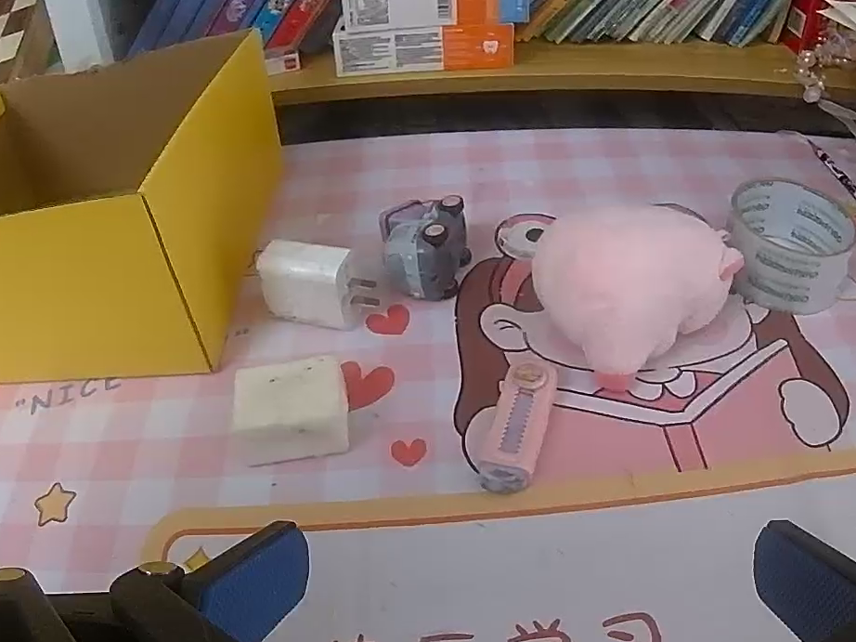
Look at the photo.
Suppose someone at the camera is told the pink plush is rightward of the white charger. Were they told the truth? Yes.
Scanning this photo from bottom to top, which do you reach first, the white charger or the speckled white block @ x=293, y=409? The speckled white block.
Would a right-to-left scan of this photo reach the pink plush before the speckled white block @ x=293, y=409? Yes.
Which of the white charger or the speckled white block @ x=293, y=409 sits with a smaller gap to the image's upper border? The white charger.
